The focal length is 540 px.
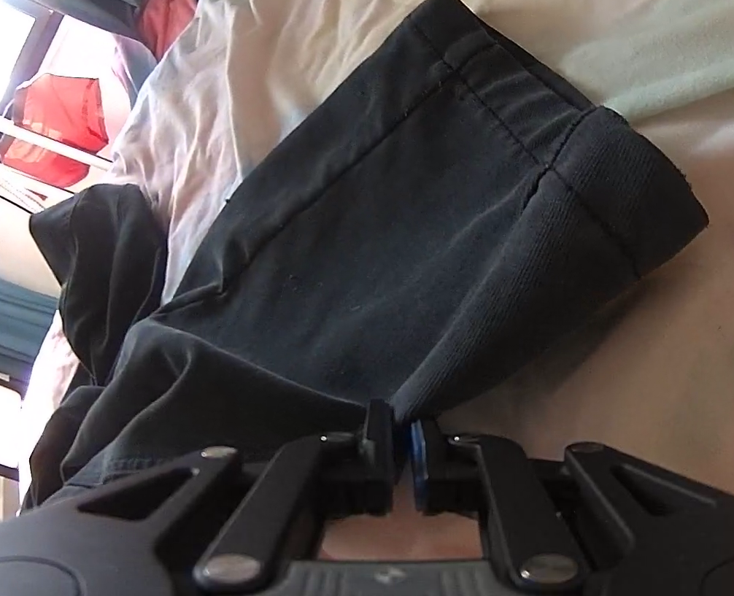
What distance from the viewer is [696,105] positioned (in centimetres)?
15.9

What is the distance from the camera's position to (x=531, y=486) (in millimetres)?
78

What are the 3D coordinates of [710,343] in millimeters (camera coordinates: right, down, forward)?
(103, 14, 141)

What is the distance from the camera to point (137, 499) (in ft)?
0.252

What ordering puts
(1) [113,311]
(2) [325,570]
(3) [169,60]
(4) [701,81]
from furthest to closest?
(3) [169,60] > (1) [113,311] > (4) [701,81] > (2) [325,570]

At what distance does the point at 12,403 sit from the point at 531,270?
183.3cm

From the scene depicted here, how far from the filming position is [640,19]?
0.189m

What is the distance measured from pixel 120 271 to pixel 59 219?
0.125 meters

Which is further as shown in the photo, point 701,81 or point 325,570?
point 701,81

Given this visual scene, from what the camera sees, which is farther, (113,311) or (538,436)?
(113,311)

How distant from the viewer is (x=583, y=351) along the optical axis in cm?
17.5

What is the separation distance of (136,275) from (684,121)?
1.450 feet

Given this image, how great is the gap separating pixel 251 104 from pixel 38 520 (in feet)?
1.327

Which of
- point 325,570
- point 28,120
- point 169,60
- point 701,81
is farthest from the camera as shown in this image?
point 28,120

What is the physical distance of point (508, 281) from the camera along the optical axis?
0.467 feet

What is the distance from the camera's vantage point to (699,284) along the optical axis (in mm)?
147

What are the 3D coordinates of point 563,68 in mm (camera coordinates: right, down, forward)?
(85, -100, 211)

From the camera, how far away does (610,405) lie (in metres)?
0.163

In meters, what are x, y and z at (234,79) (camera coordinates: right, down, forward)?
(-0.118, -0.191, 0.440)

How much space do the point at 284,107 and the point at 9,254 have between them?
5.931ft

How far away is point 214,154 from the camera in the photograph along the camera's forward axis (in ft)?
1.474

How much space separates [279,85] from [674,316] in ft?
1.132

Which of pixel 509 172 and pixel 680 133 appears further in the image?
pixel 509 172
